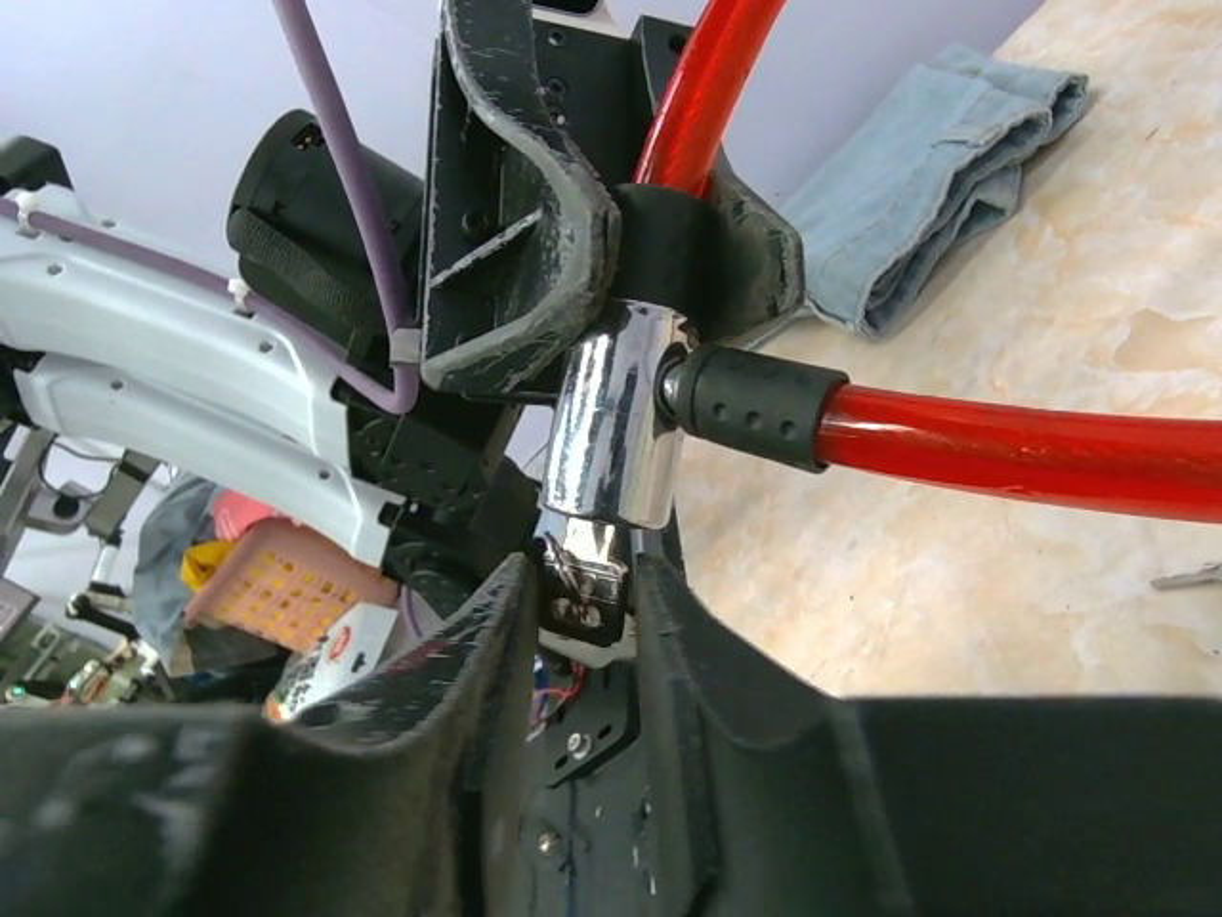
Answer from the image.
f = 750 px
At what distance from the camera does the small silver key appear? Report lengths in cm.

about 21.9 cm

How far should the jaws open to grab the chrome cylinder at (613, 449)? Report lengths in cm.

about 2.0 cm

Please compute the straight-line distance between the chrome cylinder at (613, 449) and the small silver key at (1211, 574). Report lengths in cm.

about 20.1 cm

